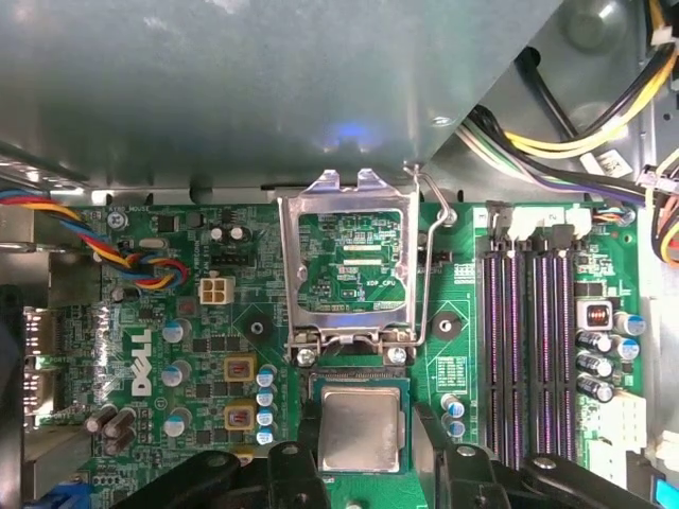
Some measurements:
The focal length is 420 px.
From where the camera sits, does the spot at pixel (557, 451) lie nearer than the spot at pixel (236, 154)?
No
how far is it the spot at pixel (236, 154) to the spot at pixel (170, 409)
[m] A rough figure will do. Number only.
0.10
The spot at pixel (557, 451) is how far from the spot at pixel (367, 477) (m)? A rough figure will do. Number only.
0.07
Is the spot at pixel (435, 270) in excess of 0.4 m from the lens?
No
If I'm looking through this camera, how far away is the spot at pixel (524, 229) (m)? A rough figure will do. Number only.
0.15
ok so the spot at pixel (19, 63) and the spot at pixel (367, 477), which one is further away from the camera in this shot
spot at pixel (367, 477)
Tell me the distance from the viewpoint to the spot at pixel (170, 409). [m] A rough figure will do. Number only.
0.17
